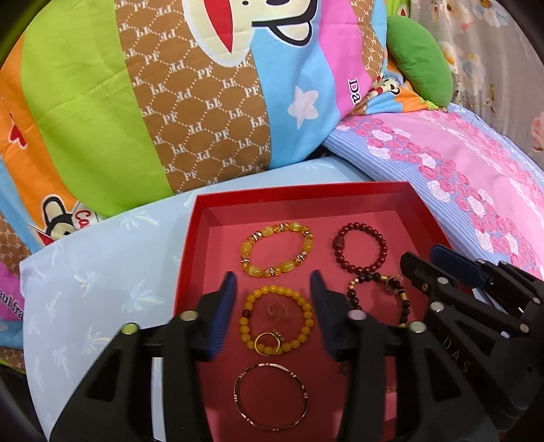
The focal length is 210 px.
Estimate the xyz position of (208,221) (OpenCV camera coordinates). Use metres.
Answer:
(-0.070, 0.001, 0.222)

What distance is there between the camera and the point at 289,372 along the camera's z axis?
133mm

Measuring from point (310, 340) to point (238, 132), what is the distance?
0.231m

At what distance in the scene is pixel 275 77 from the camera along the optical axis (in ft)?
0.695

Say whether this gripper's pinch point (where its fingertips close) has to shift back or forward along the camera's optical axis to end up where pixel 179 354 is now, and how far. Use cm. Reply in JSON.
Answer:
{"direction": "back", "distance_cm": 7.6}

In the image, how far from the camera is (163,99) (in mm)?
176

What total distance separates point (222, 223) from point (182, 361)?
0.184 meters

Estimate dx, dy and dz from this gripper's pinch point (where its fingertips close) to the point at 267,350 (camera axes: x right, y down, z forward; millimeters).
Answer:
(-3, 68, 13)

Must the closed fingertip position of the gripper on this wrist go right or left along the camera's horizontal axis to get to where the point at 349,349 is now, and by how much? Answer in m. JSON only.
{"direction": "right", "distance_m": 0.029}

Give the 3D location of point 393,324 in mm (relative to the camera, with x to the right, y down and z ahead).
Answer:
(110, 94, 149)

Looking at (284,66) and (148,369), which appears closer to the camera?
(148,369)

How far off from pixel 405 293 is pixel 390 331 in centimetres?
13.1

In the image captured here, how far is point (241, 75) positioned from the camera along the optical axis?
196 mm

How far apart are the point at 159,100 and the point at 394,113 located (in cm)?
45.7

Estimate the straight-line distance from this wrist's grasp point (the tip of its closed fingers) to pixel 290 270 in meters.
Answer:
0.066

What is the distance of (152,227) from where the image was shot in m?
0.224

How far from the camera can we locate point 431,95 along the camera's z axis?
16.25 inches

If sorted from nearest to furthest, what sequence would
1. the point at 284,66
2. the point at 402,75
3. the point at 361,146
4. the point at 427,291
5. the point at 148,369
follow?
the point at 148,369 → the point at 427,291 → the point at 284,66 → the point at 361,146 → the point at 402,75

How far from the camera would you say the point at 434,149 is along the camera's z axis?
274mm

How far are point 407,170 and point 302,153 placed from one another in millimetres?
159

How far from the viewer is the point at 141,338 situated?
0.064m

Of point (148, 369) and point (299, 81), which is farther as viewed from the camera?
point (299, 81)

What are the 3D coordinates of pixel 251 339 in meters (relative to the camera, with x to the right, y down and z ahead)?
(-0.017, 0.098, 0.153)

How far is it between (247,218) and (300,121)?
155mm

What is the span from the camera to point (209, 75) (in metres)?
0.180

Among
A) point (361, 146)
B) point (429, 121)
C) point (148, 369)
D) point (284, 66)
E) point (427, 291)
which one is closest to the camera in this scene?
point (148, 369)

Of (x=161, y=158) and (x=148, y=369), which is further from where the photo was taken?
(x=161, y=158)
